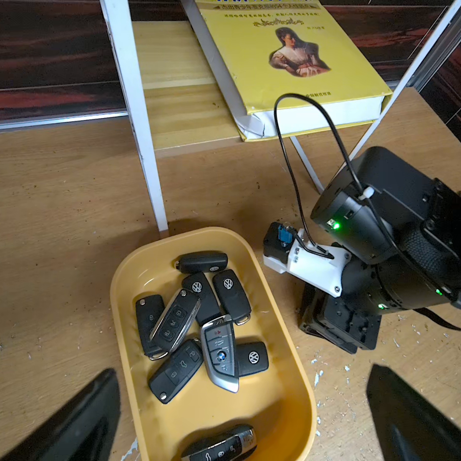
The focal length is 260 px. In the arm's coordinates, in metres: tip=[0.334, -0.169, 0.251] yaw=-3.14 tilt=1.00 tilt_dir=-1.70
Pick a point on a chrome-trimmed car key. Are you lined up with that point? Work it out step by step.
Chrome-trimmed car key: pixel (179, 314)
Going straight down, the gripper lands at: (200, 388)
Gap right in the image ≈ -0.032 m
Gap up in the image ≈ 0.071 m
Image right, in the arm's axes = (cos(yaw), sin(yaw)) = (cos(-3.14), sin(-3.14)) = (-1.000, -0.002)
Image up, in the arm's axes = (-sin(yaw), cos(yaw)) = (0.002, -1.000)
Move = gap right × image right + gap up × image up = -0.032 × (-1.000, -0.002) + 0.071 × (0.002, -1.000) = (0.032, -0.071) m
New position = tip + move = (0.334, -0.169) + (0.032, -0.071) = (0.366, -0.240) m
Distance to move = √(0.032² + (-0.071)²) = 0.078 m
Lined up (within 0.02 m)? 0.078 ≥ 0.02, so no
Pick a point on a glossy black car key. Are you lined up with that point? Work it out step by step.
Glossy black car key: pixel (232, 445)
Going straight down, the gripper lands at: (200, 388)
Gap right in the image ≈ 0.037 m
Gap up in the image ≈ -0.049 m
Image right, in the arm's axes = (cos(yaw), sin(yaw)) = (cos(-3.14), sin(-3.14)) = (-1.000, -0.002)
Image up, in the arm's axes = (-sin(yaw), cos(yaw)) = (0.002, -1.000)
Move = gap right × image right + gap up × image up = 0.037 × (-1.000, -0.002) + (-0.049) × (0.002, -1.000) = (-0.037, 0.049) m
New position = tip + move = (0.334, -0.169) + (-0.037, 0.049) = (0.297, -0.120) m
Distance to move = √((-0.037)² + 0.049²) = 0.061 m
Lined up (within 0.02 m)? 0.061 ≥ 0.02, so no
